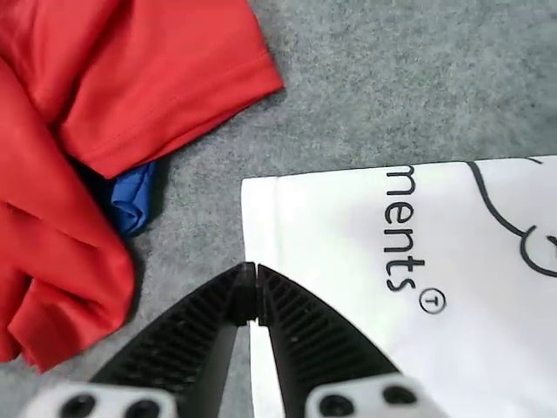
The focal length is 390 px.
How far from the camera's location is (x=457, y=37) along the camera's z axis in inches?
7.47

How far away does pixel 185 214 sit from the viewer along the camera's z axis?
209 millimetres

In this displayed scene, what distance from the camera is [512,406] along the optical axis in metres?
0.17

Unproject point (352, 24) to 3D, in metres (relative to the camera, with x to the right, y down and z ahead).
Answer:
(0.041, -0.090, 0.200)

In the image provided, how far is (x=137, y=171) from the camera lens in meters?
0.20

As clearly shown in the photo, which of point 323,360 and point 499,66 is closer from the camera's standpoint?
point 323,360

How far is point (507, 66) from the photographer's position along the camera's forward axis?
185 millimetres

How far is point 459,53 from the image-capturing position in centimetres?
18.9

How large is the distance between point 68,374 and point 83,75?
15.7 centimetres

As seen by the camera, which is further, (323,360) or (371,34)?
(371,34)

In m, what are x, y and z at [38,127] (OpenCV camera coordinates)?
(-0.104, -0.035, 0.179)

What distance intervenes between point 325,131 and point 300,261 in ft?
0.22

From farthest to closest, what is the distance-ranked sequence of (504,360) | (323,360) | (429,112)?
(429,112), (504,360), (323,360)

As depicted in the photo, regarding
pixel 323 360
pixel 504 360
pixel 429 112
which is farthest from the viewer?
pixel 429 112

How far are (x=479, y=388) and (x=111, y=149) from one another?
196 millimetres

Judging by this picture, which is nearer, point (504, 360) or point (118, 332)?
point (504, 360)

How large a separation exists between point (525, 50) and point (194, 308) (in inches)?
7.37

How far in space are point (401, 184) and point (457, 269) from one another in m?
0.04

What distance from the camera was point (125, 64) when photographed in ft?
0.63

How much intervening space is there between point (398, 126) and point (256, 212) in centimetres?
8.1

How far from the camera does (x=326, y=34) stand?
202 millimetres

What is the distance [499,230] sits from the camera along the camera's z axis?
179mm

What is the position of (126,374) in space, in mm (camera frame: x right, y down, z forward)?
(-30, 35, 83)
